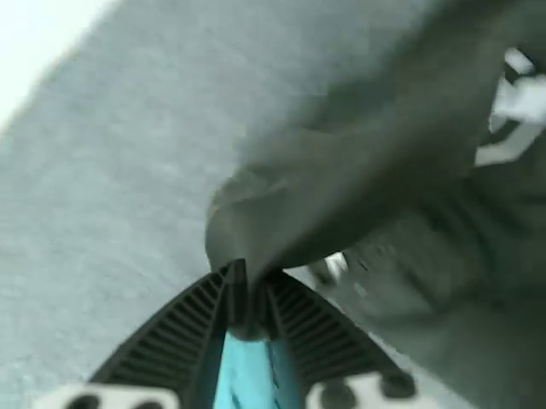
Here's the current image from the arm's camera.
Between the spot at <220, 107> and the spot at <182, 381>, the lens is nearest to the spot at <182, 381>.
Seen from the camera, the spot at <334, 394> lies at a depth of 73 millimeters.
The distance from the spot at <368, 389> to the spot at <349, 359> is 12 millimeters.
